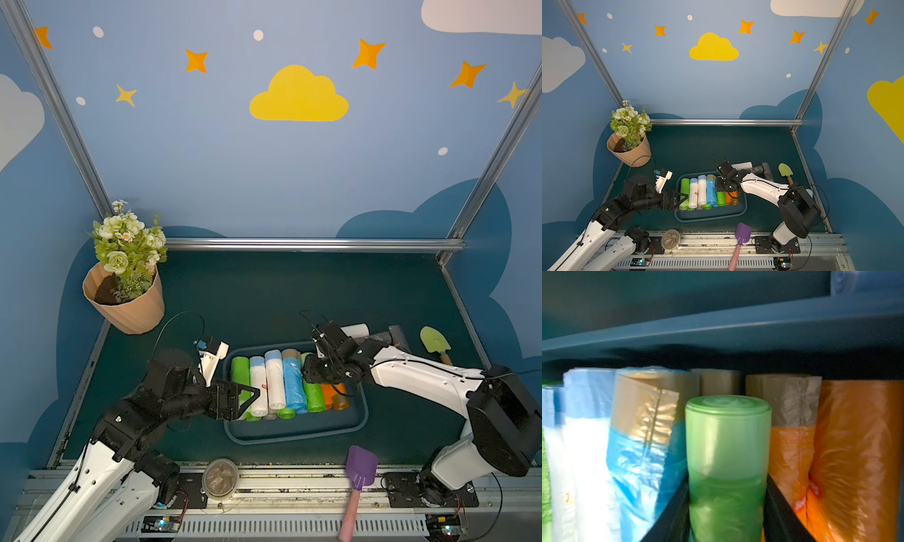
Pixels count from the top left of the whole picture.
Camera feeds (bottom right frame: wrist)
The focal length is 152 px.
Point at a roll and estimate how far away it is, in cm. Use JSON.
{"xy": [727, 447], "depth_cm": 6.7}
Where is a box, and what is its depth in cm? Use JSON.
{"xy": [715, 334], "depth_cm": 7.7}
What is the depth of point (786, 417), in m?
0.090
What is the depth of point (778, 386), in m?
0.089
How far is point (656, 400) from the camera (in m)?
0.073
